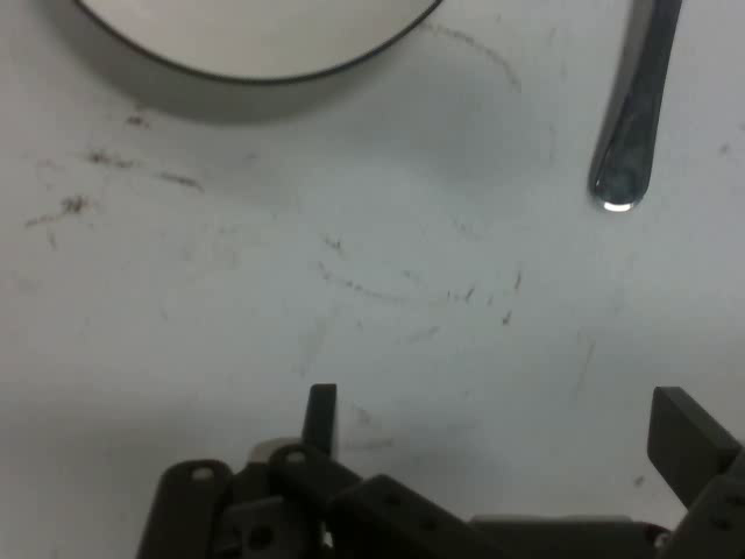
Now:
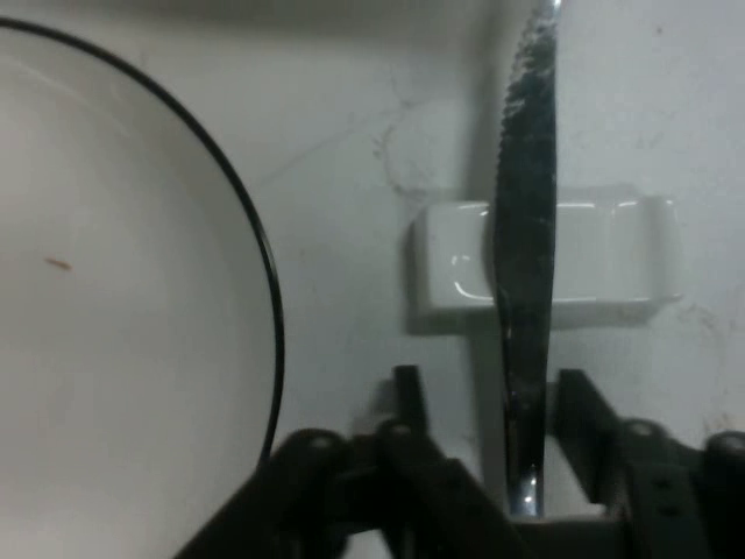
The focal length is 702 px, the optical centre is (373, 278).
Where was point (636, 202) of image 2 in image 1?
out of view
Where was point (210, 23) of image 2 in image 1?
out of view
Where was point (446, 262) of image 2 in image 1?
out of view
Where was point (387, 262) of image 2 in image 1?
out of view
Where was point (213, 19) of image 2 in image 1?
out of view
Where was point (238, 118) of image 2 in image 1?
out of view
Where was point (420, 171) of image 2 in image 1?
out of view
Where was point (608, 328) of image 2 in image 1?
out of view
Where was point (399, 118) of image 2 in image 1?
out of view
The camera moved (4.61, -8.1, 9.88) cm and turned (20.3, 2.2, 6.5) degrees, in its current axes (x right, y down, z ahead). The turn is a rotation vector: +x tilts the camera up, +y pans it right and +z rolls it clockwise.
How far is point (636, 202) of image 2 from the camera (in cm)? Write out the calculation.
In image 1: out of view, so can't triangulate
Depth by eye: about 21.1 cm
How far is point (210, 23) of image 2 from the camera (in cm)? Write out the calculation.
In image 1: out of view, so can't triangulate
Depth by eye: about 23.3 cm
